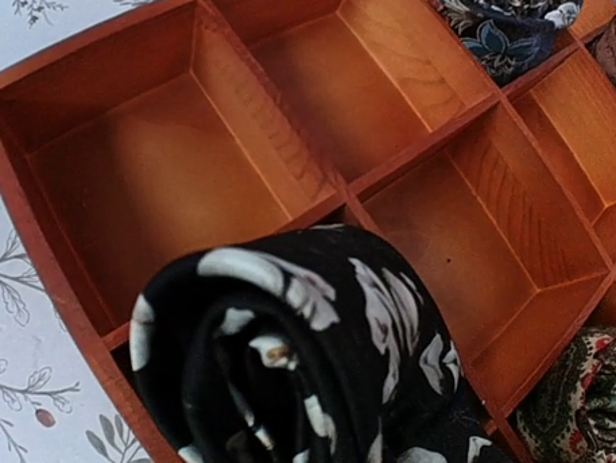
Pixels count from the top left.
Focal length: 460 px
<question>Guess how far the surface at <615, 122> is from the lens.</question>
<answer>Looks like 19.9 cm.</answer>
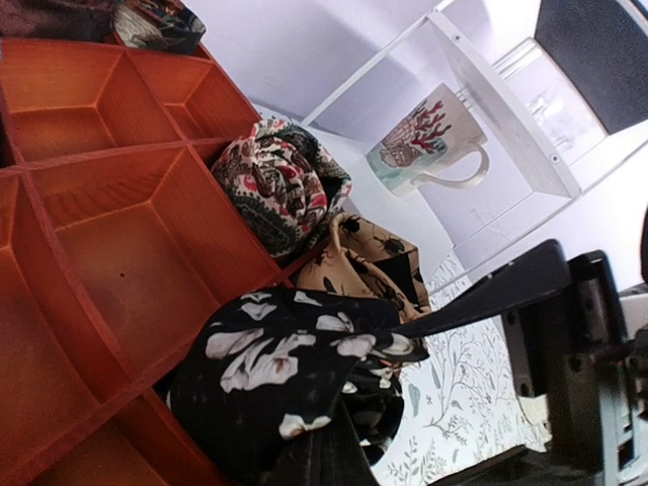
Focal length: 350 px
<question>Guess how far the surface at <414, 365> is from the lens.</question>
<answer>Looks like 30.4 cm.</answer>
